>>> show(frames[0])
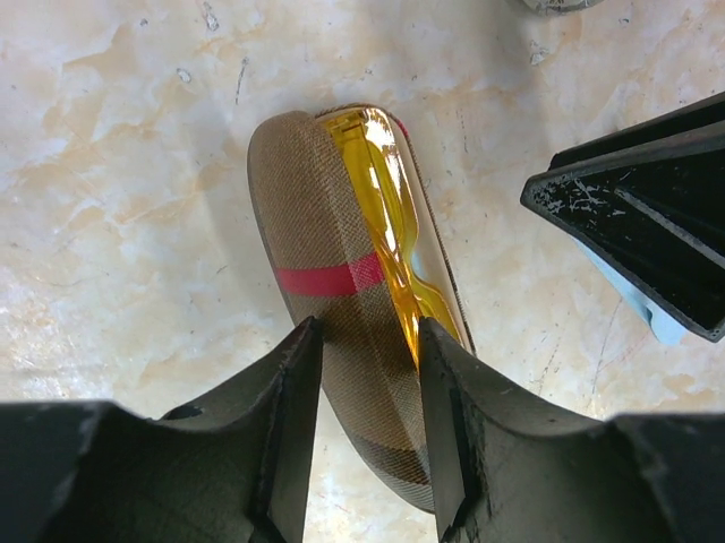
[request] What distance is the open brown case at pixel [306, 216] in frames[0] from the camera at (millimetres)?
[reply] Roughly 134 mm
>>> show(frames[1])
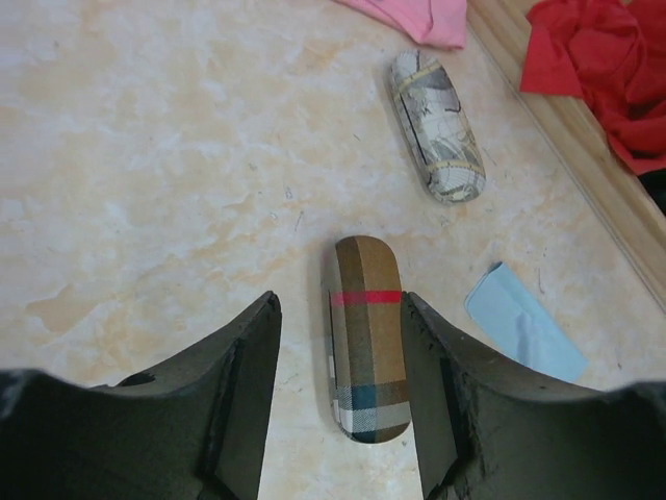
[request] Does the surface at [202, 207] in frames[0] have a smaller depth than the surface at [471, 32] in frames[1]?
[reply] Yes
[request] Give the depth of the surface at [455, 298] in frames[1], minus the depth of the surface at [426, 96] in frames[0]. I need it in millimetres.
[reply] 173 mm
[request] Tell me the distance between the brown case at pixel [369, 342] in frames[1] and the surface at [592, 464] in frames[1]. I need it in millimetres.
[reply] Roughly 266 mm
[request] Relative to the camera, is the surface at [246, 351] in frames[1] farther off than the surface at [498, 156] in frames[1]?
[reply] No
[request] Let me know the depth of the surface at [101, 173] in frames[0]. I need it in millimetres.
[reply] Roughly 175 mm
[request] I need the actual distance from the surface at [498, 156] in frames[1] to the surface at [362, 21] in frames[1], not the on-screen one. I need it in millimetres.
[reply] Roughly 204 mm
